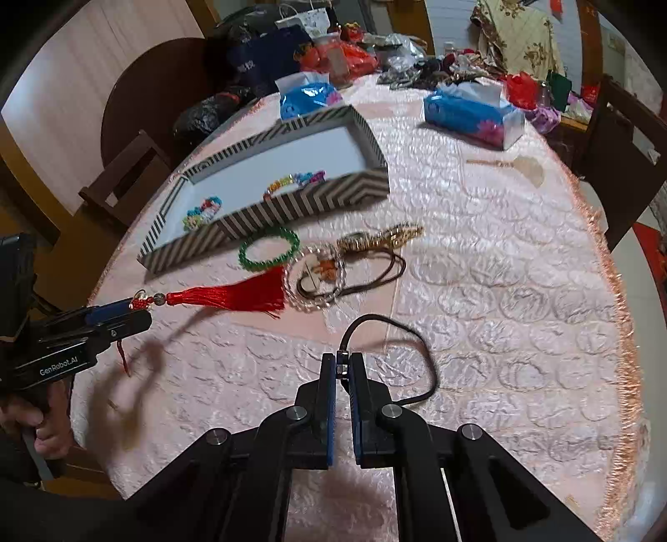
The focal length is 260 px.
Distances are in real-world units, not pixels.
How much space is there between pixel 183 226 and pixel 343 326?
12.12 inches

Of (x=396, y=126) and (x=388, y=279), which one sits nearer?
(x=388, y=279)

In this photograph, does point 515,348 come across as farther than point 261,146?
No

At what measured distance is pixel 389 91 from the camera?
1.468 ft

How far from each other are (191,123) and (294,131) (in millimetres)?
672

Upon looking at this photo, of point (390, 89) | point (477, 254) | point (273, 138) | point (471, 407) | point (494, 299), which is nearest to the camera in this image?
point (471, 407)

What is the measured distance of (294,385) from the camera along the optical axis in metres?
0.171

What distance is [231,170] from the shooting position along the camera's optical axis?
38.2 centimetres

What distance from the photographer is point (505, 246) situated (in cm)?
18.1

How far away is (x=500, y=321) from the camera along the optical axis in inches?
6.05

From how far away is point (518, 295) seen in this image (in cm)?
15.7

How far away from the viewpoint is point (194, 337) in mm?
218

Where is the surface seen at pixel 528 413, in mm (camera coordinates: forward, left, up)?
(116, -123, -75)

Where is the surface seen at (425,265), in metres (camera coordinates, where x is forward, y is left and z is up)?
(0.192, -0.071, 0.024)

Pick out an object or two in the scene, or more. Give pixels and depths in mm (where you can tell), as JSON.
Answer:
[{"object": "pink quilted cloth", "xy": [500, 292], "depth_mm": 163}, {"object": "thin dark cord bracelet", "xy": [413, 332]}]

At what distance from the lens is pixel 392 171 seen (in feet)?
0.873

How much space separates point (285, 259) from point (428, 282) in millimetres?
127

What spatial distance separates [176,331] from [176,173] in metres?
0.496
